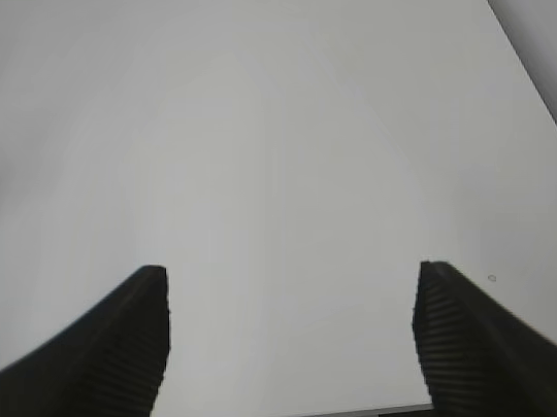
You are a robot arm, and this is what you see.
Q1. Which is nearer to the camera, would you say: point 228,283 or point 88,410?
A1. point 88,410

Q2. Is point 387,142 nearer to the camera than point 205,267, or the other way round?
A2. point 205,267

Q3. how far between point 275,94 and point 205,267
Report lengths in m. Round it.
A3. 0.21

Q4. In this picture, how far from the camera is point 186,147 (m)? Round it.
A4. 0.47

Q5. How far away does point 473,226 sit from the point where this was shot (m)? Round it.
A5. 0.42

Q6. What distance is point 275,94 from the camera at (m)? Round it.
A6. 0.52

